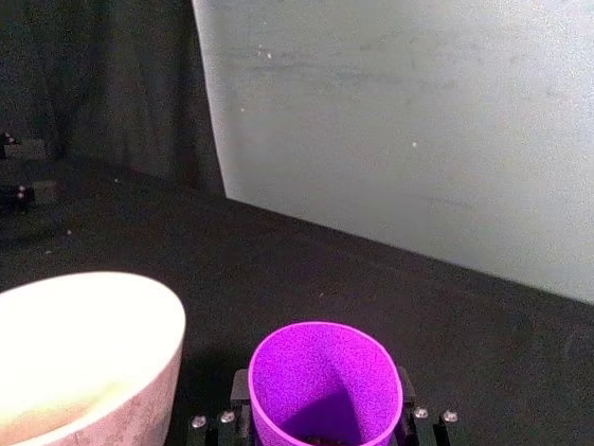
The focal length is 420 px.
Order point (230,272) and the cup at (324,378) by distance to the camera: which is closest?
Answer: cup at (324,378)
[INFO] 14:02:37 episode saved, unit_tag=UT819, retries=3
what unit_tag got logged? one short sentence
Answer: The logged unit_tag is UT819.
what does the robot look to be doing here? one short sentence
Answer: It seems to be moving or pouring from a container near a bowl.
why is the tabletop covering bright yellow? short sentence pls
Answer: The tabletop covering isn't yellow, it's black.
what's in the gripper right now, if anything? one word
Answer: Cup
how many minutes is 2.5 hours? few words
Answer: 150 minutes
